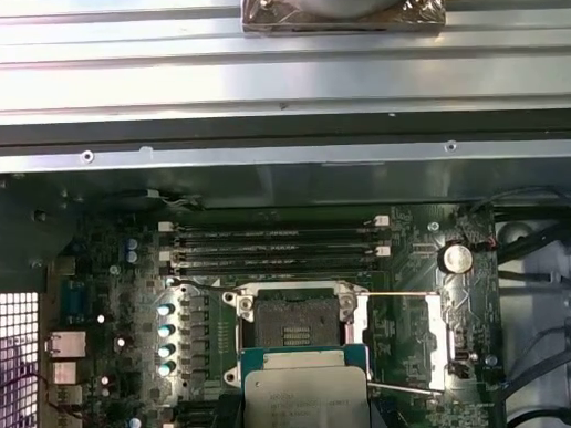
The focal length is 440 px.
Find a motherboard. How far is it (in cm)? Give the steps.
Location: (168, 294)
Edges: (53, 330), (500, 333)
Span in pixels = sqrt((500 - 53)**2 + (333 - 330)**2) = 447 px
True span ~ 30.2 cm
Depth = focal length * true span / span in pixels = 440 * 30.2 / 447 = 29.7 cm
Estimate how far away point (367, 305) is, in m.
0.31
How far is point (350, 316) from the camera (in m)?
0.30
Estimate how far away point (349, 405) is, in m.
0.15
